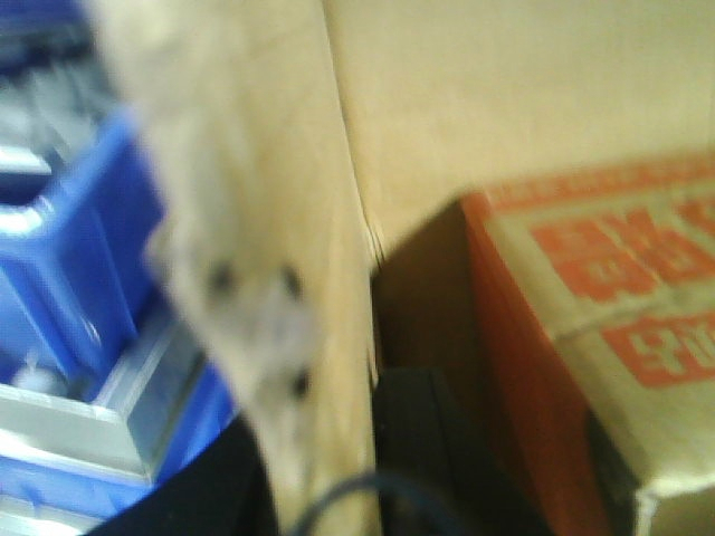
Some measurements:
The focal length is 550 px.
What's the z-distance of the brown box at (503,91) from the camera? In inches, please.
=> 8.7 inches
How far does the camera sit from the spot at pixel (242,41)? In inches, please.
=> 3.4 inches
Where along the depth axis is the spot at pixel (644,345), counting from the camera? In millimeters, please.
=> 148 millimeters
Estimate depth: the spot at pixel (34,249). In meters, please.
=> 0.316 meters
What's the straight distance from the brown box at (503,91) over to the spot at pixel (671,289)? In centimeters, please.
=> 9.7 centimeters
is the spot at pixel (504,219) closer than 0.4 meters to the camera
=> yep
